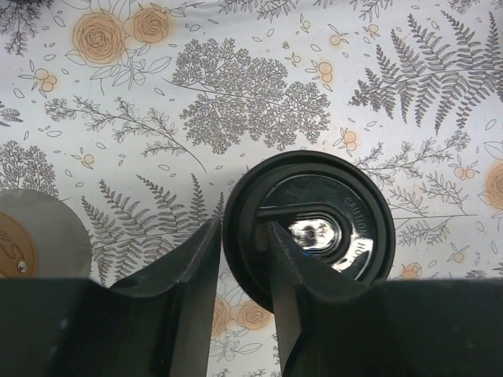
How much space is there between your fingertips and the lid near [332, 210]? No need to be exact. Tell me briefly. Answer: Measured at the fingertips, my distance to the lid near [332, 210] is 4 cm.
